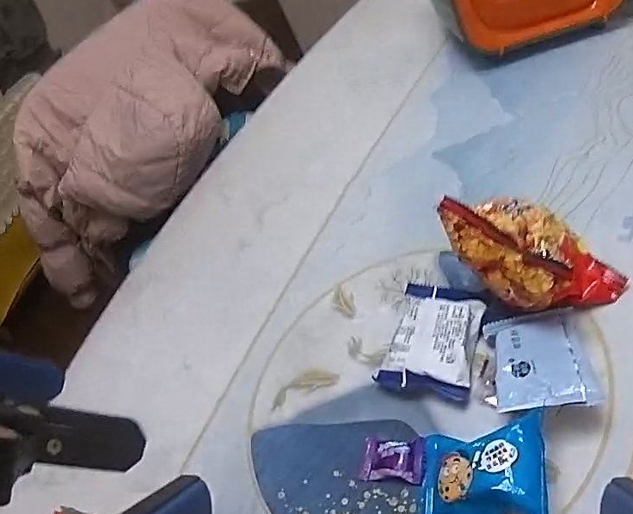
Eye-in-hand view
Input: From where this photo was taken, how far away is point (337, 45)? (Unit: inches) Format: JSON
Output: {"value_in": 30.2}
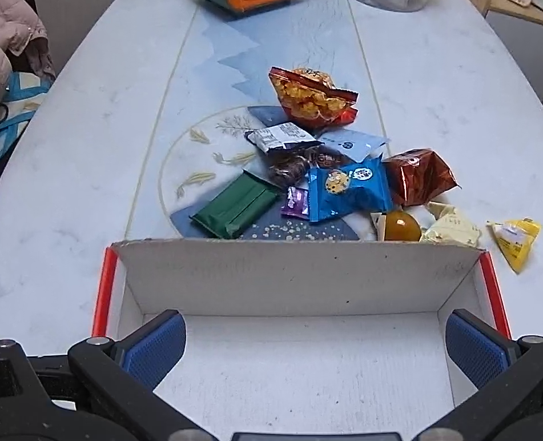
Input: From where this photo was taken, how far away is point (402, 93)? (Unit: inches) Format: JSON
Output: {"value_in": 23.3}
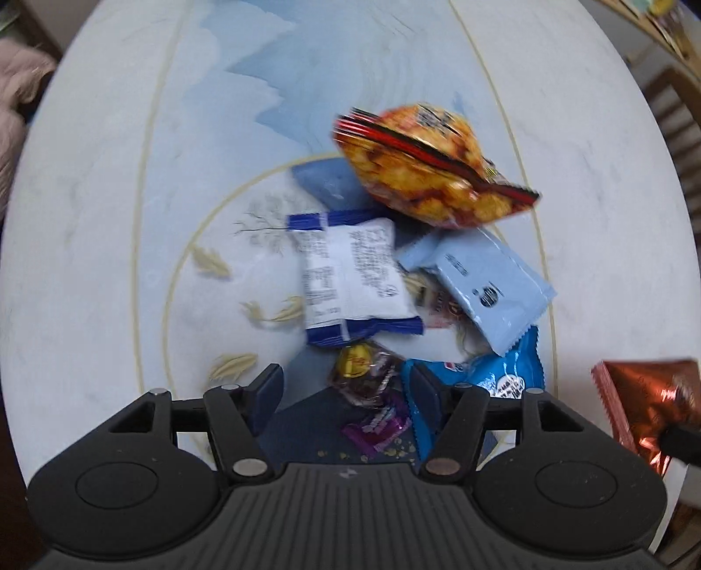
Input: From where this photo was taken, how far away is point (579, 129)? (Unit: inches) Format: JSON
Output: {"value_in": 9.2}
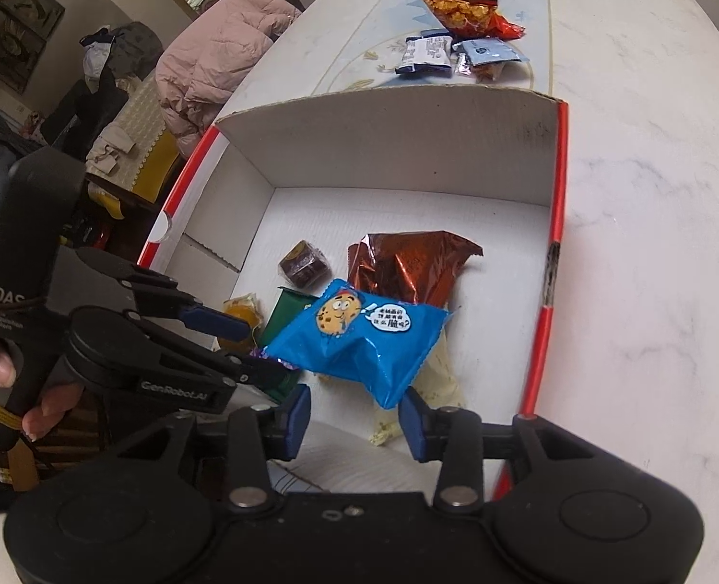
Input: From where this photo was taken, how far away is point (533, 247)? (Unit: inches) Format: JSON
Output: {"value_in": 9.4}
